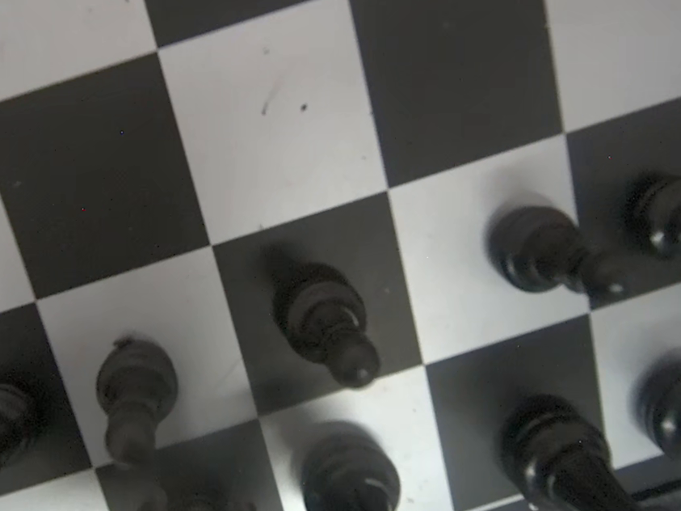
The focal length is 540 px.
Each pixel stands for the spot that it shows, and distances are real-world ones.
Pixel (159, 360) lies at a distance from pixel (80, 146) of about 4.1 cm.
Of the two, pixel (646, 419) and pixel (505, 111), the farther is pixel (646, 419).
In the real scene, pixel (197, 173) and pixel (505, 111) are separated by 6.0 cm, point to point.
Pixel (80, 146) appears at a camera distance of 9.2 cm.
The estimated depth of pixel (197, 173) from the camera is 10.0 cm.
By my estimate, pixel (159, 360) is 10.2 cm from the camera.
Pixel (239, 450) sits 11.5 cm from the camera.
